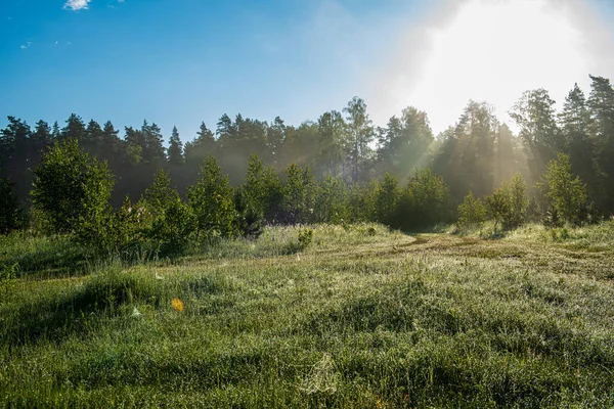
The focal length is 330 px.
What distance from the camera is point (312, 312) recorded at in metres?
5.63

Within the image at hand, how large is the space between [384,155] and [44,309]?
65.1 metres

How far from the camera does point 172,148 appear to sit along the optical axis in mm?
71875

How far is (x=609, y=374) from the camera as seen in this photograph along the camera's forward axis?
11.4ft

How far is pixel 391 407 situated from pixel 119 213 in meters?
14.0

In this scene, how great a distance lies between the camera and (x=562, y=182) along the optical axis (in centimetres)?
2030

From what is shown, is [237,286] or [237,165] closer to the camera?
[237,286]

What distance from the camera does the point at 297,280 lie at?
829cm

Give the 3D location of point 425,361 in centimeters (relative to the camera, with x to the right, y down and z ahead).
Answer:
(138, 184, 384)

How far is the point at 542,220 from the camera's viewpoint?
2075 centimetres

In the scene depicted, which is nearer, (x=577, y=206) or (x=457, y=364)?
(x=457, y=364)

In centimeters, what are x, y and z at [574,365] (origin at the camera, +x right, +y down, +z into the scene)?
(305, 184, 374)

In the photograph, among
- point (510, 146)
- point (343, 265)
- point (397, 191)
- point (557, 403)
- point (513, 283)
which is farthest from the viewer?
point (510, 146)

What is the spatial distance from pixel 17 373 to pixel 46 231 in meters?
19.4

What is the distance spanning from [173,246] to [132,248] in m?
1.70

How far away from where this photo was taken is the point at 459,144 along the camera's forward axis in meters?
53.2

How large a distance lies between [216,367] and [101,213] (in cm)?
1220

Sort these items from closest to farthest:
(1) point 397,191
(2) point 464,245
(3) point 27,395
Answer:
(3) point 27,395
(2) point 464,245
(1) point 397,191

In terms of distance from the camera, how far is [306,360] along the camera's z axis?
4.01m

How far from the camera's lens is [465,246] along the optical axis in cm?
1411

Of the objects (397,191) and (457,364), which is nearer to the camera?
(457,364)

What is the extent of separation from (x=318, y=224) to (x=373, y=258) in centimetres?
1489

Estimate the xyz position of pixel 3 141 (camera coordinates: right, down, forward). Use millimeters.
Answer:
(-53776, -11154, 58125)
